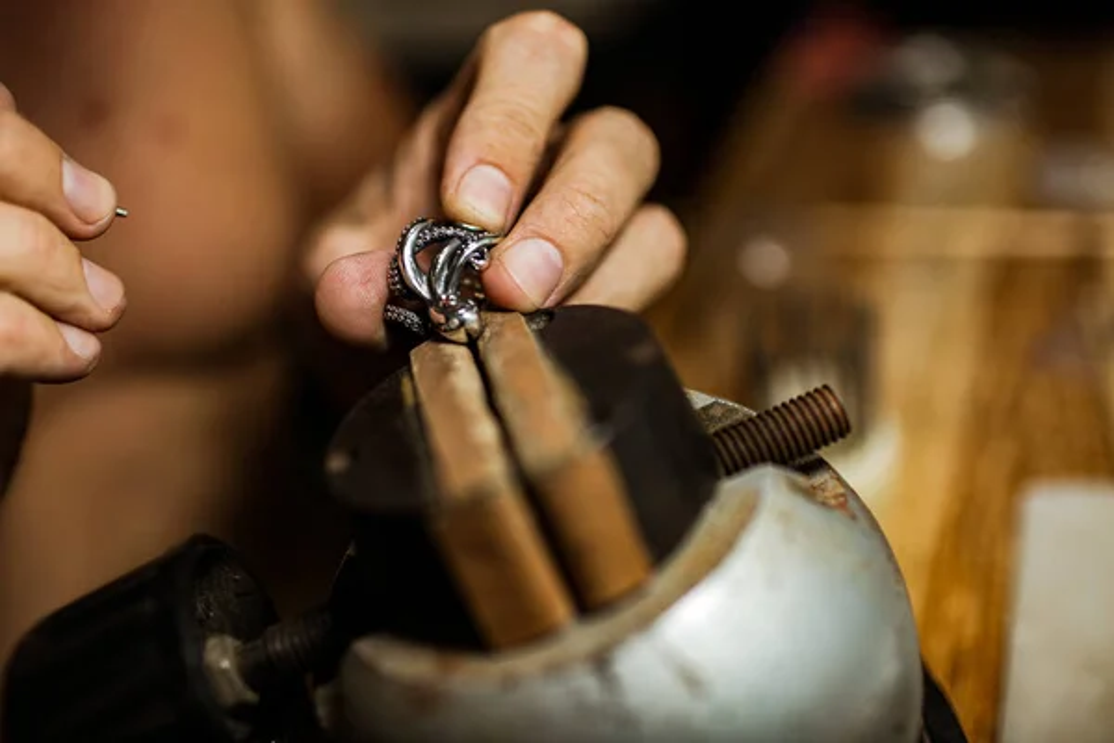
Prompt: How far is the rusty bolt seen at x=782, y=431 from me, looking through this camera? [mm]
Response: 333

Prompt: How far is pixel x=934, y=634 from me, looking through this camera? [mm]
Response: 465

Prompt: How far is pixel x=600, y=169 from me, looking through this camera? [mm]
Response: 439

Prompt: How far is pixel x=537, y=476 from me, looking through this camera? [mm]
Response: 289

